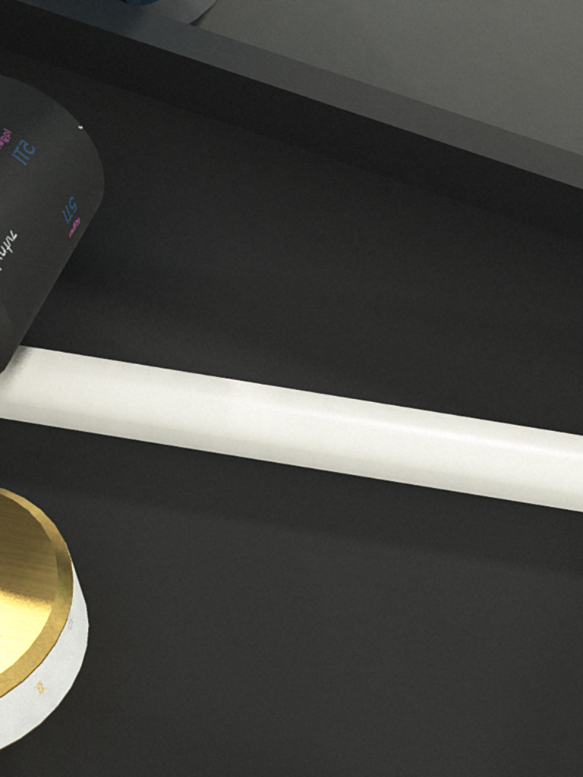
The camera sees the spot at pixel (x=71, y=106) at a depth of 67.4 cm.
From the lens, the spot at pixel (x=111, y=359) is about 66.5 cm away.
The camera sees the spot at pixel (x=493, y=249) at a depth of 66.9 cm.
